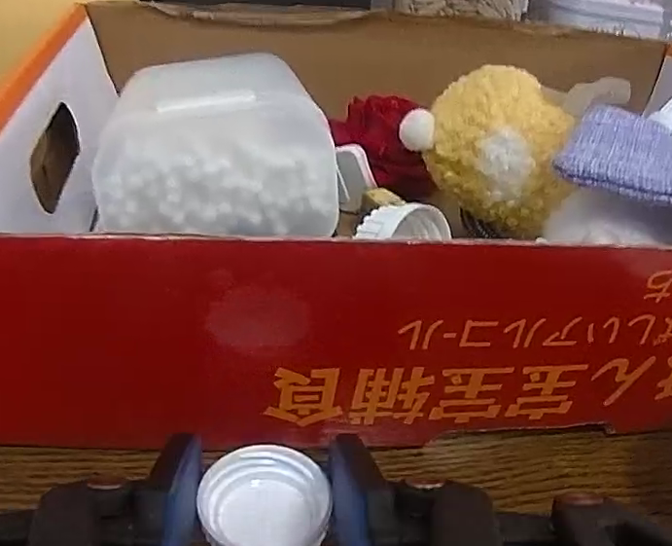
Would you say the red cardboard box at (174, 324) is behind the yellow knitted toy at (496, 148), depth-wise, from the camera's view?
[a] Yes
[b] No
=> b
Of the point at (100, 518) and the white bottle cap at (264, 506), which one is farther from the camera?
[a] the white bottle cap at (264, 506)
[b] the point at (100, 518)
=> a
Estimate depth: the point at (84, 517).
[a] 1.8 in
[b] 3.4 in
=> b
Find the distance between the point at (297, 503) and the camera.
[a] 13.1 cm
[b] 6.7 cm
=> a
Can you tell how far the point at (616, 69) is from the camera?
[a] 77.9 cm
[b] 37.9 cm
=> b
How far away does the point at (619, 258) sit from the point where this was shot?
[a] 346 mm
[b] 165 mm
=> b
